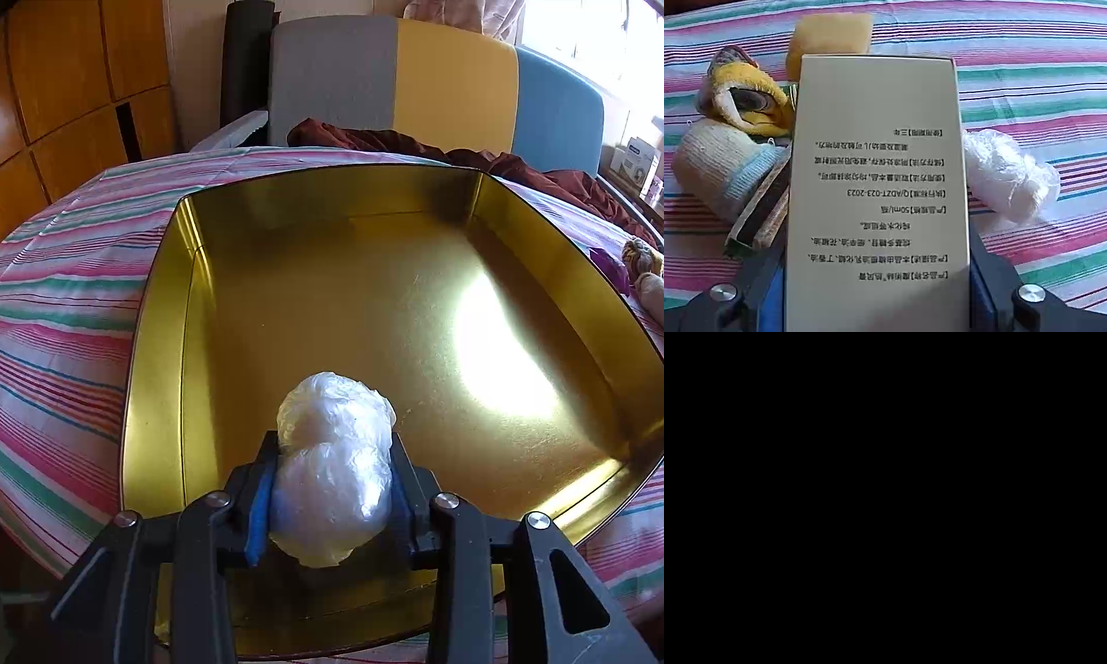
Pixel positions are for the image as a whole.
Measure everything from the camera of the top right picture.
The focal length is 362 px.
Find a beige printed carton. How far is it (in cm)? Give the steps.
Position in the image: (878, 211)
Endpoints: (789, 214), (968, 218)
Size in the image = √((968 - 789)² + (218 - 214)²) = 179 px
Actual size ≈ 4.8 cm
Distance from the camera = focal length × actual size / size in the image = 362 × 4.8 / 179 = 9.7 cm
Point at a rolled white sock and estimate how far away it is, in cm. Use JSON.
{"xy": [723, 173], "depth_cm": 19.4}
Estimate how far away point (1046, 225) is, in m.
0.209
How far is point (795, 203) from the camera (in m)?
0.095
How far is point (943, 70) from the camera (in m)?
0.108
